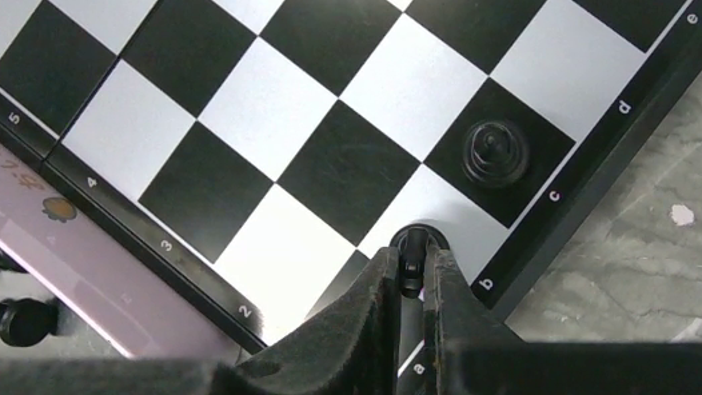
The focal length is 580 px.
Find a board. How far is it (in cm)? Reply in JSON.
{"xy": [234, 44], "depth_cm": 17.5}
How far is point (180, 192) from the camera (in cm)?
17.6
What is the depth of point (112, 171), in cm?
17.9
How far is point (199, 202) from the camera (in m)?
0.18
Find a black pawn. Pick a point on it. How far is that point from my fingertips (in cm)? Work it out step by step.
Where the fingertips would meet: at (416, 267), depth ~ 14.9 cm
Black pawn: at (26, 318), depth ~ 18.6 cm
Ahead = object depth - fingertip depth = 18.6 - 14.9 = 3.7 cm
Right of the fingertips ~ -12.8 cm
Down from the fingertips ~ 2.1 cm
Total distance = sqrt(ahead**2 + right**2 + down**2) = sqrt(3.7**2 + (-12.8)**2 + 2.1**2) = 13.5 cm
